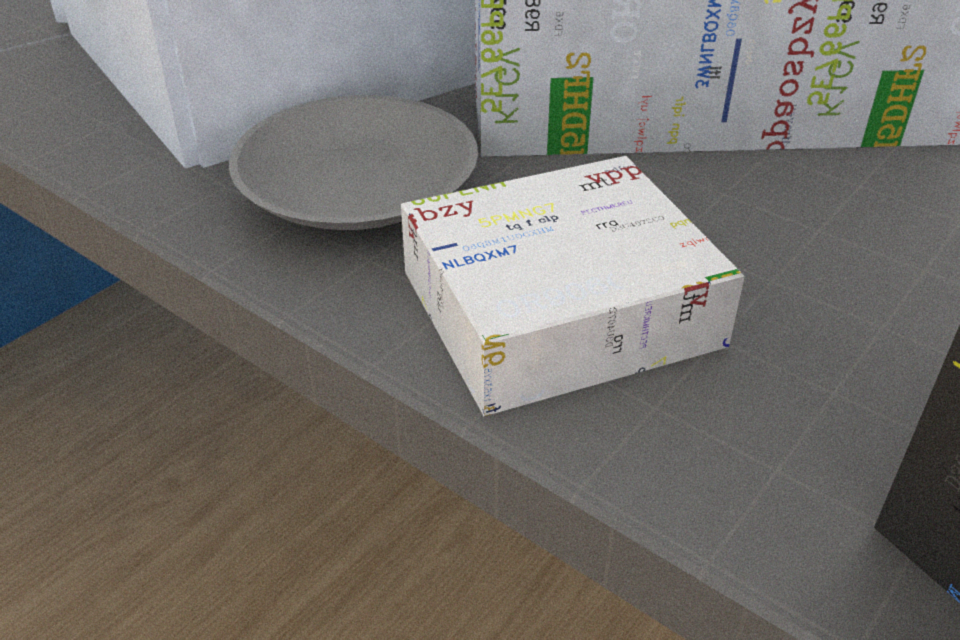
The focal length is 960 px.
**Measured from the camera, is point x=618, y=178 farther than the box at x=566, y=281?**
Yes

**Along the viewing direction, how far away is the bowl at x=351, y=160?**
Approx. 37.2 cm

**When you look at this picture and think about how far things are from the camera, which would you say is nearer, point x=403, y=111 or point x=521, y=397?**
Point x=521, y=397

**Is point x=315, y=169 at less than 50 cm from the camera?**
Yes

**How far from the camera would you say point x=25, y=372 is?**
Approx. 117.7 cm

